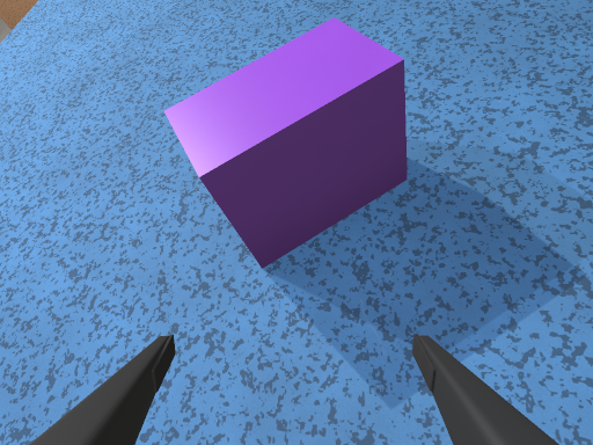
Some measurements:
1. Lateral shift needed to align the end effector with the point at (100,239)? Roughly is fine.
Left by 14 centimeters.
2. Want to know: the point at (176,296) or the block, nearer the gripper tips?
The block.
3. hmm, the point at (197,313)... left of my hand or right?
Left.
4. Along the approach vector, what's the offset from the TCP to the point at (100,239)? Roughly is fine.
Around 15 centimeters.
